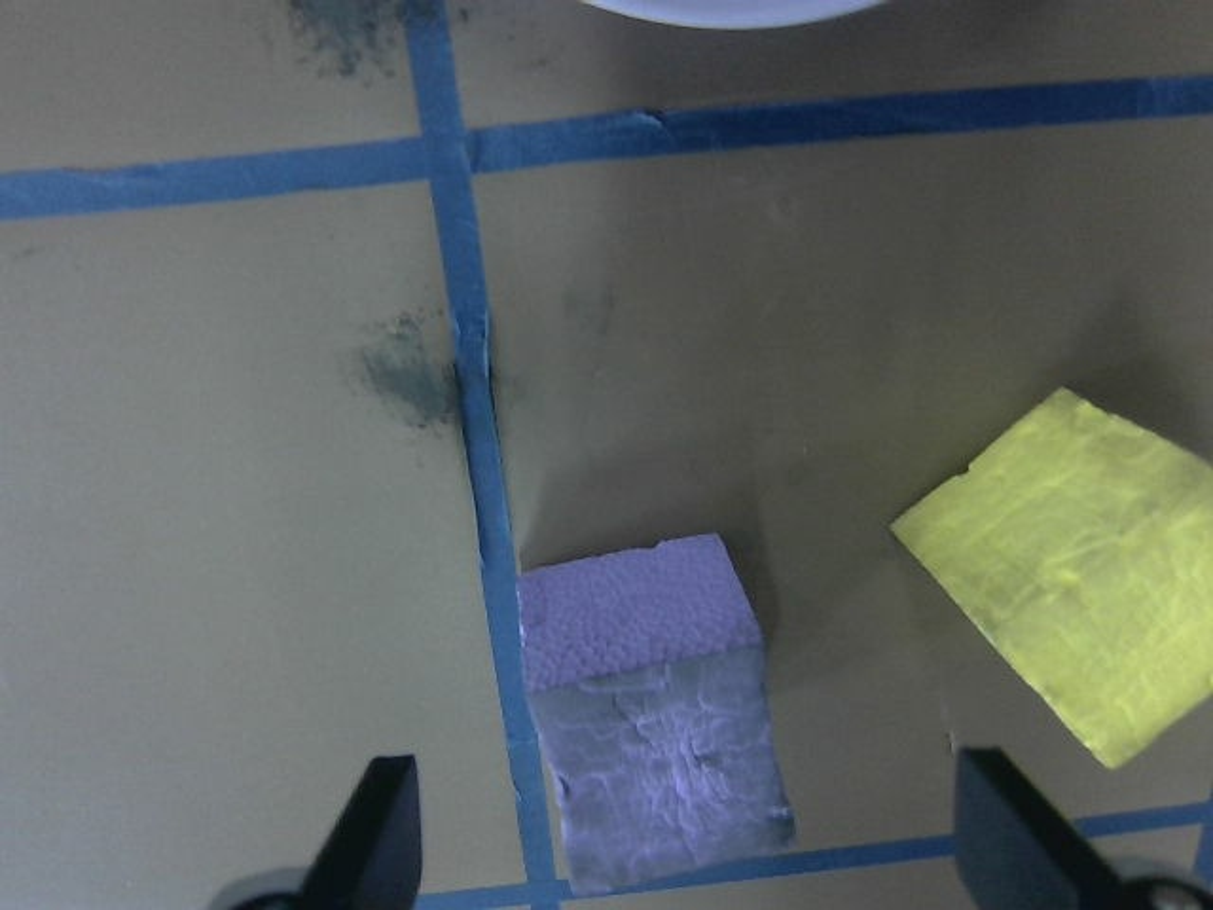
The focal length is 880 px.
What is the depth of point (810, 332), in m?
0.236
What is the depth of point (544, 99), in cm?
21.0
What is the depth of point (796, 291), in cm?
23.1
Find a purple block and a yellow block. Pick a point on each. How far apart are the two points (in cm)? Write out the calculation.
Purple block: pixel (652, 711), depth: about 20.4 cm
Yellow block: pixel (1068, 569), depth: about 20.2 cm
Gap across the image: about 10.1 cm
Depth gap = 20.4 - 20.2 = 0.2 cm
Straight-line distance = sqrt(gap across the image^2 + depth gap^2) = sqrt(10.1^2 + 0.2^2) = 10.1 cm
